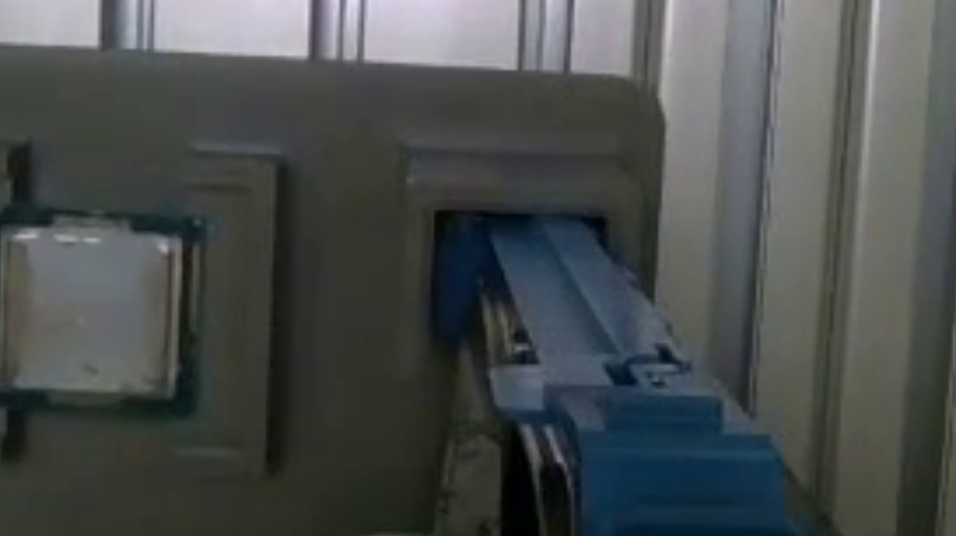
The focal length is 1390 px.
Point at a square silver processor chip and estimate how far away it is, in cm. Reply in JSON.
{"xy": [89, 282], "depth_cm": 24.2}
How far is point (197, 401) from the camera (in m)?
0.25
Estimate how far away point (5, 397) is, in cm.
24.7
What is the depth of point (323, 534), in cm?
25.8
